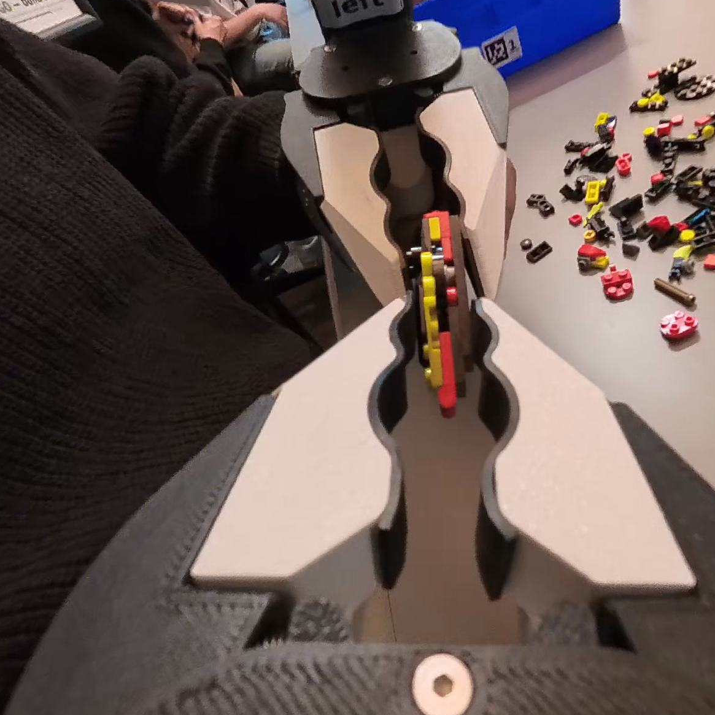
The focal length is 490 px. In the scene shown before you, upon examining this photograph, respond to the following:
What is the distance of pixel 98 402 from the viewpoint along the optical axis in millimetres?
246

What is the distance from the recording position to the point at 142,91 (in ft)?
1.243

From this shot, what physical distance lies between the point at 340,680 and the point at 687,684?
35 millimetres

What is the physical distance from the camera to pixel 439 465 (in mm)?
249

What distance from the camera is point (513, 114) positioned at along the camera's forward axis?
0.458 meters

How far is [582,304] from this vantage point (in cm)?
26.6

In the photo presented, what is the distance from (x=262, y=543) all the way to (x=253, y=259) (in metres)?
0.396

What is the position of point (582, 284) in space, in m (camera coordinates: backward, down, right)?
(-0.276, -0.045, 0.137)

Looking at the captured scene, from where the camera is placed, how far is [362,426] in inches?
3.51

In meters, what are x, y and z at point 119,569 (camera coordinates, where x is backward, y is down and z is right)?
(-0.072, 0.027, -0.029)

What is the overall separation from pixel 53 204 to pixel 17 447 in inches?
4.75

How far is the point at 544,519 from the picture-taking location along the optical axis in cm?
6.8

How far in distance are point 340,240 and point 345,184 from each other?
22mm

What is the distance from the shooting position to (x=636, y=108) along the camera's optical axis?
1.174 ft

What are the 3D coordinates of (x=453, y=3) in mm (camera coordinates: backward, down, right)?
(-464, -347, 98)

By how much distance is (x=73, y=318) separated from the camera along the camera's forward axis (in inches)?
9.82
